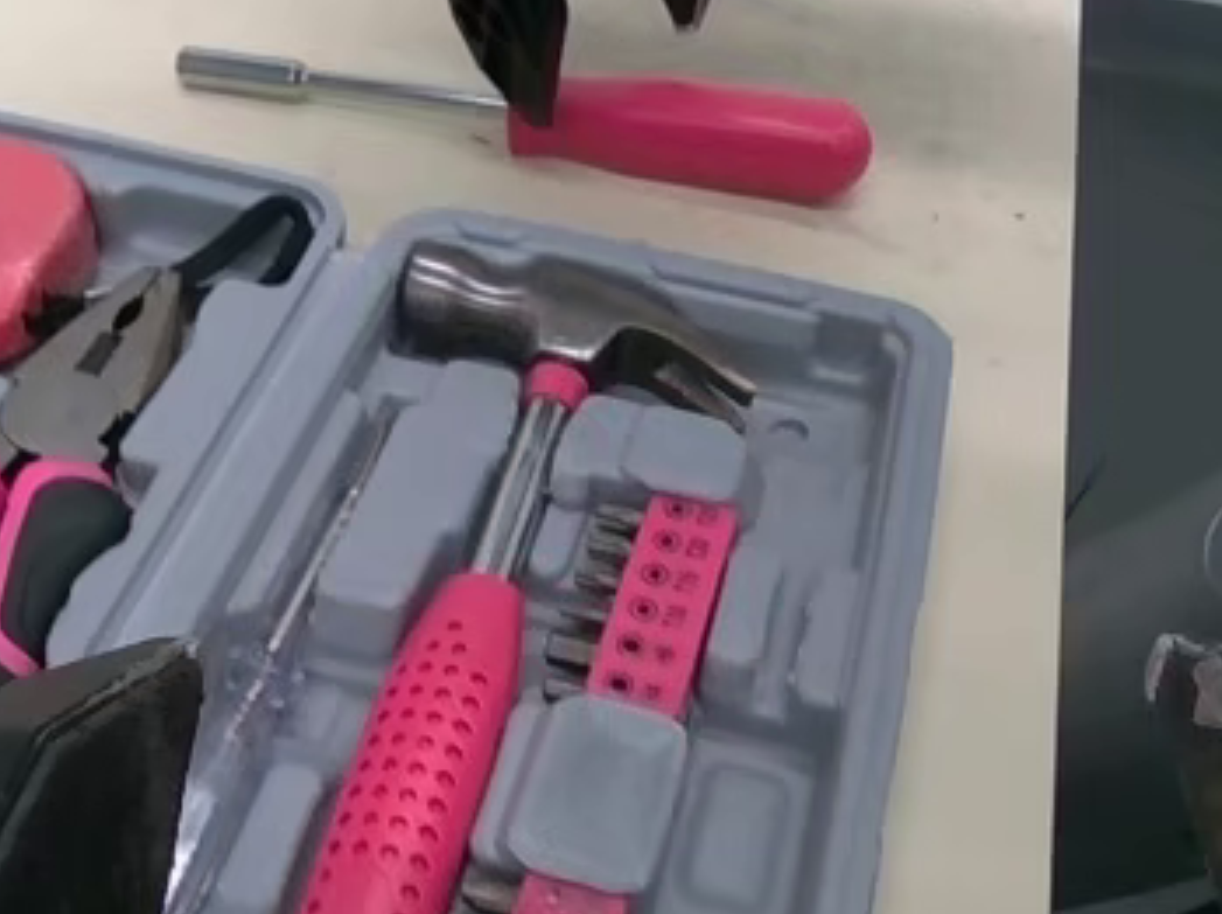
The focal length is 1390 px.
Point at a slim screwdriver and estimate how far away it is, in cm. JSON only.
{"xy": [775, 145], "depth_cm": 32.1}
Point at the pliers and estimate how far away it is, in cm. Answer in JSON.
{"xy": [26, 478], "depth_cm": 24.5}
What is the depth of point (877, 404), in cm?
27.3
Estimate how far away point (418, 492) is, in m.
0.249
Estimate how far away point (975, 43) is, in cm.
37.7
